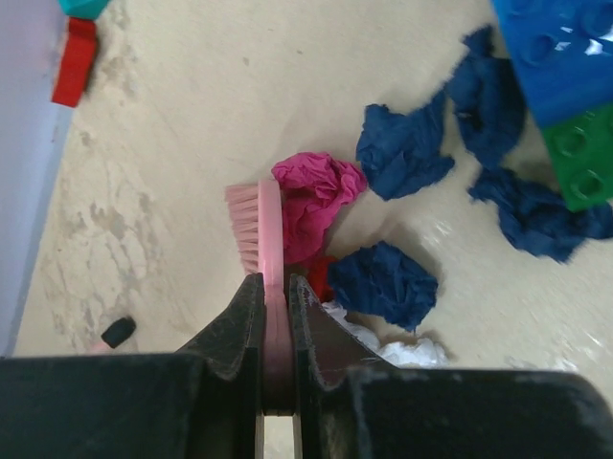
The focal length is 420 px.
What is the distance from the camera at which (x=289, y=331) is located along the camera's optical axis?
110mm

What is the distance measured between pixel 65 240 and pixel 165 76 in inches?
8.46

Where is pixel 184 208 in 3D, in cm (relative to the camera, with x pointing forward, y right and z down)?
(30.4, -9.1, -1.5)

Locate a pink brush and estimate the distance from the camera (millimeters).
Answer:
(267, 225), 142 millimeters

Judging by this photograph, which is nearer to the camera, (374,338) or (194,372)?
(194,372)

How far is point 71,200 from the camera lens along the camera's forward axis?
37.2cm

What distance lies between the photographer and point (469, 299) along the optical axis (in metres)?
0.219

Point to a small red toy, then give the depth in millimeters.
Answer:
(76, 63), 297 millimeters

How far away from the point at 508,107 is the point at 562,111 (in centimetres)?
2.5

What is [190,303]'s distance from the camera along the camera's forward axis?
0.326 meters

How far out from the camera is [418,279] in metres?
0.220

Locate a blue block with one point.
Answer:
(573, 57)

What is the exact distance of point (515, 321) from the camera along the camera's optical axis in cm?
21.1

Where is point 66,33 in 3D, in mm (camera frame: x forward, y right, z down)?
(283, -169, -138)

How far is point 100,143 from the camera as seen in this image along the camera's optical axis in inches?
13.09

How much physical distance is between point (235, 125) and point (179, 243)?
0.106 meters

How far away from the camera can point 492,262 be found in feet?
0.687

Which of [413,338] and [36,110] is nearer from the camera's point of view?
[413,338]

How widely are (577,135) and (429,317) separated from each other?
12.0 cm

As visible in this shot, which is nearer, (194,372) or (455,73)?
(194,372)

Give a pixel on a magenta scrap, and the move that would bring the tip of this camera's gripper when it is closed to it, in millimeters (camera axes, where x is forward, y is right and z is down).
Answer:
(311, 195), offset (78, 13, -46)
